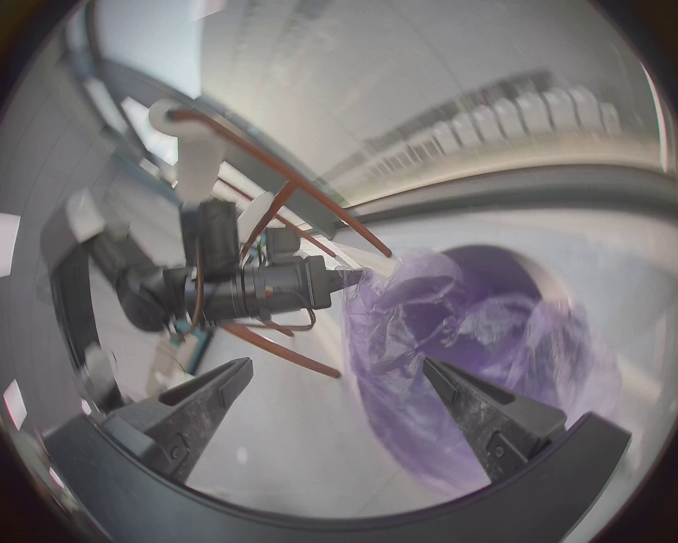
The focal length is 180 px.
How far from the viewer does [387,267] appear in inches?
23.75

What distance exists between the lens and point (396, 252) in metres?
0.607

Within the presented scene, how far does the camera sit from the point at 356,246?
82.3 cm

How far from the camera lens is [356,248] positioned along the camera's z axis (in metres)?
0.815
